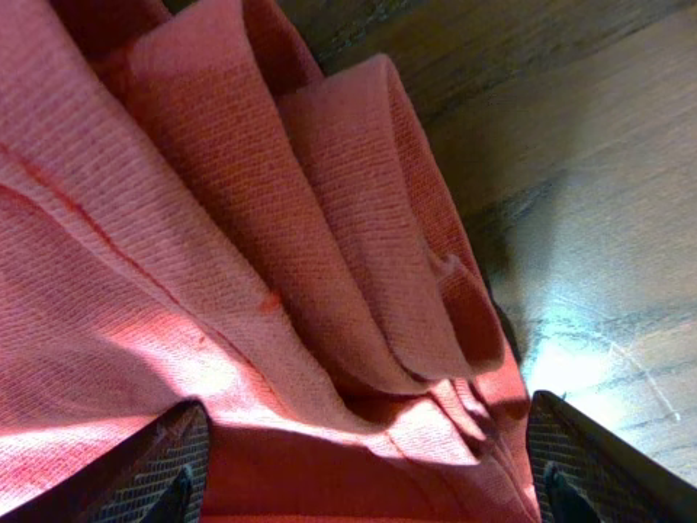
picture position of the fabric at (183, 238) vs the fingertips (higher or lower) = higher
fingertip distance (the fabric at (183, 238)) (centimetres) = 5.6
